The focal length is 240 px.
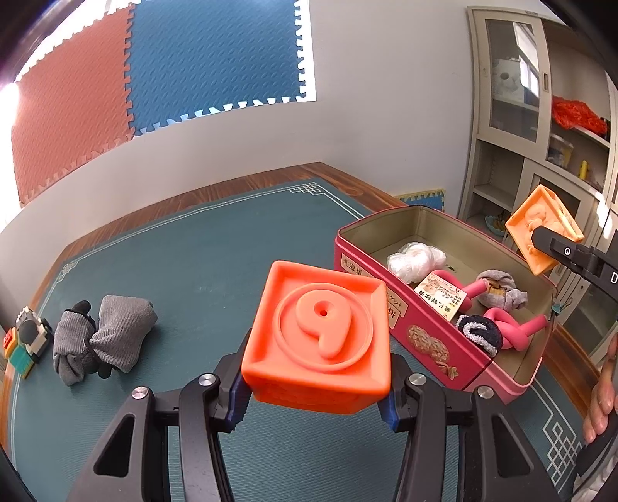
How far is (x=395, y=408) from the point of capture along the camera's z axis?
6.6cm

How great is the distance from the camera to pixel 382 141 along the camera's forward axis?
2.642 feet

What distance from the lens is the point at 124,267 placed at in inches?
13.34

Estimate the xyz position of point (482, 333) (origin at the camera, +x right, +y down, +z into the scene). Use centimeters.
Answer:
(12.4, 4.5, 13.7)

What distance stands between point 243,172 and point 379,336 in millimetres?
735

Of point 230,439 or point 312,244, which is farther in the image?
point 312,244

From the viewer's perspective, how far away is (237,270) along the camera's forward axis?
1.026ft

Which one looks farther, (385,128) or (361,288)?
(385,128)

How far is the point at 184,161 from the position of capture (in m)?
0.59

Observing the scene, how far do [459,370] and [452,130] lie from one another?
1.23 meters

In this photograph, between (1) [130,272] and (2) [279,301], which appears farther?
(1) [130,272]

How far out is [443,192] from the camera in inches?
42.85

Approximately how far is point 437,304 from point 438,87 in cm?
111.3

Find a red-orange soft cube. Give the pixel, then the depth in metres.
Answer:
(319,336), 0.084 metres

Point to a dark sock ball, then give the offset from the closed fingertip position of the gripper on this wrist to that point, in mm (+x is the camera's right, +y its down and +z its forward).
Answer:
[479,332], offset (121, 9, 7)

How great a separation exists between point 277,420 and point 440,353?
0.14 m

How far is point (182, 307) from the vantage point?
0.26 m

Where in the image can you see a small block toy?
[27,340]

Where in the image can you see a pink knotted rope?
[506,328]

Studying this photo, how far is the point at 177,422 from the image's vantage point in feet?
0.20

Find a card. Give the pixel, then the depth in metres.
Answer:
(444, 295), 0.190 metres

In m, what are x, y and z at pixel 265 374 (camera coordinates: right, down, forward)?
(-0.015, 0.034, 0.072)

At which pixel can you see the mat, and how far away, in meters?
(193, 270), 0.318 meters
